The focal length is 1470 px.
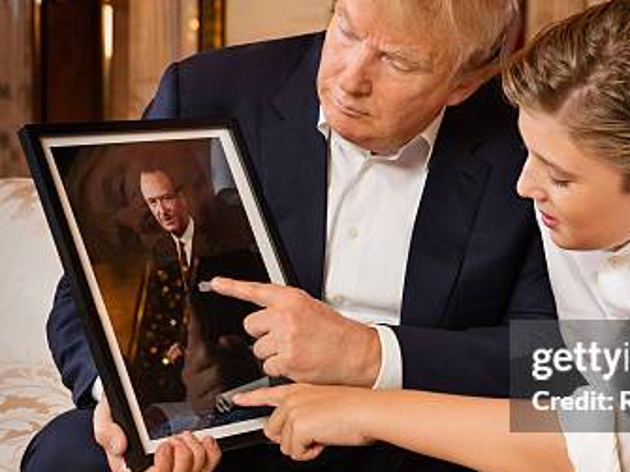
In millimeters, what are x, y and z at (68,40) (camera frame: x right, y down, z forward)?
(-1191, -948, 7217)

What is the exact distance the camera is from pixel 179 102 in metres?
1.95

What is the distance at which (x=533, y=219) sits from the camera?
1.90m

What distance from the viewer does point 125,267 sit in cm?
163

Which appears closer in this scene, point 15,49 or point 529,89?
point 529,89

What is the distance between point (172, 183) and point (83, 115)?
5730 millimetres

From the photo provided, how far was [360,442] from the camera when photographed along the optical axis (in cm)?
162

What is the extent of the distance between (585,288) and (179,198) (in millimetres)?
503

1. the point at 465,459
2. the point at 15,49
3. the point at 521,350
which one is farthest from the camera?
the point at 15,49

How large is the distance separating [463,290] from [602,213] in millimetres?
325

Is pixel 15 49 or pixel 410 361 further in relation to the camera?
pixel 15 49

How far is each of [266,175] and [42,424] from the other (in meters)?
0.64

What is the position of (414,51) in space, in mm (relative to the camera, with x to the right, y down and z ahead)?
(119, -221, 1756)

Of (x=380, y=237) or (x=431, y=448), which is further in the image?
(x=380, y=237)

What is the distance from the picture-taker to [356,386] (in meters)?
1.73

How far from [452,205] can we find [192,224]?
0.38 m

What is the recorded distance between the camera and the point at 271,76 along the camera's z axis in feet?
6.46

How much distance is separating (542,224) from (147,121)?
50 centimetres

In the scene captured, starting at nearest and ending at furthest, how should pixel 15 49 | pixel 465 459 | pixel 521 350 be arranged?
pixel 465 459
pixel 521 350
pixel 15 49

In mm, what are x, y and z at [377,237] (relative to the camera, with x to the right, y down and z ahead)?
(81, 2, 1911)

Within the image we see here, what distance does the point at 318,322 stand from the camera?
5.48ft

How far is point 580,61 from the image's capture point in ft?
5.14

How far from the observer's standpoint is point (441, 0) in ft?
5.76
